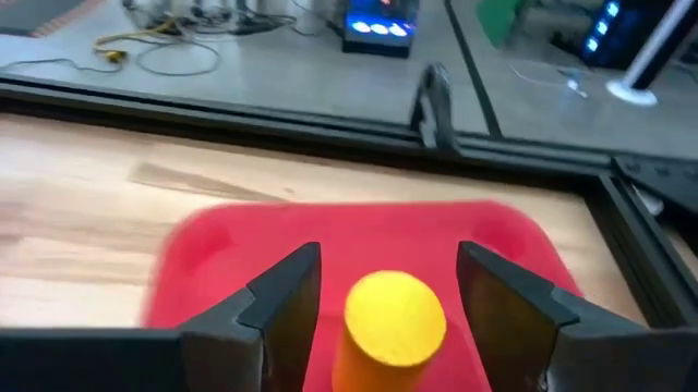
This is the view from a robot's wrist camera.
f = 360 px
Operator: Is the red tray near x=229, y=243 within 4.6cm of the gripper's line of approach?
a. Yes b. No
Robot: b
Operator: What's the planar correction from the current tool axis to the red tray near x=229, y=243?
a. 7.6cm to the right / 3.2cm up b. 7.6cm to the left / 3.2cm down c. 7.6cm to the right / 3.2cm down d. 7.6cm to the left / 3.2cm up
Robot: b
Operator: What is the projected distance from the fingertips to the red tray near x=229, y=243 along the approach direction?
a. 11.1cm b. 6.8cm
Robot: b
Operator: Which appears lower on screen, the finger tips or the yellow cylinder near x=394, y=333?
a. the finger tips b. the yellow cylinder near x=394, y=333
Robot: b
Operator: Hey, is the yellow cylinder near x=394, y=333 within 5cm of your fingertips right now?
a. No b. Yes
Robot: b
